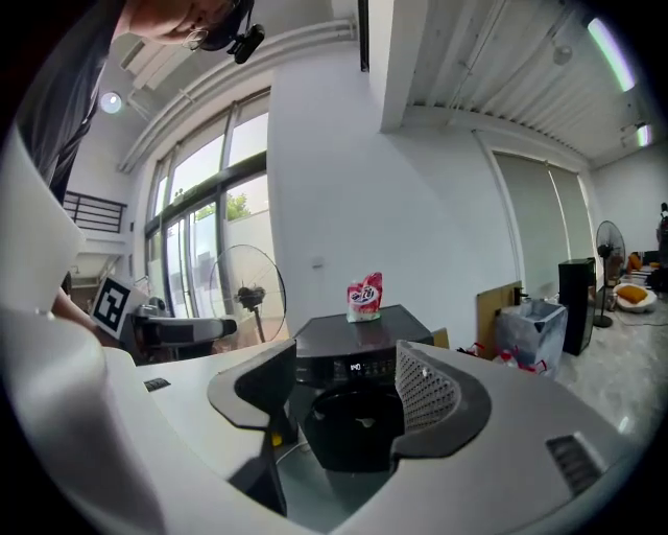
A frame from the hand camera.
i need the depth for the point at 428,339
47.8 centimeters

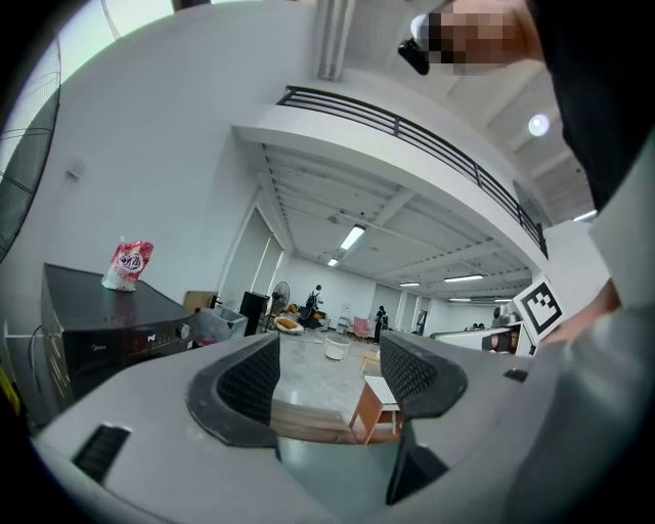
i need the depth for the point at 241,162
155.4 centimeters

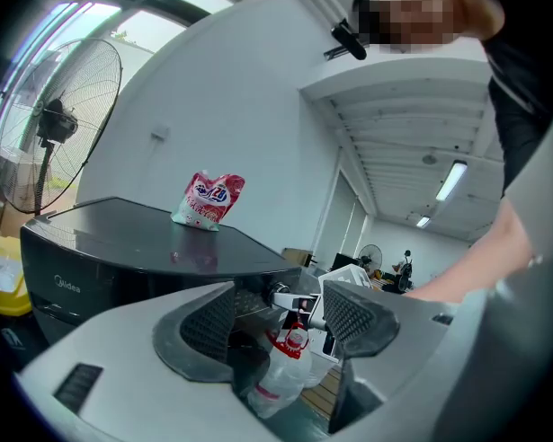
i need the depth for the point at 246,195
106.0 centimeters

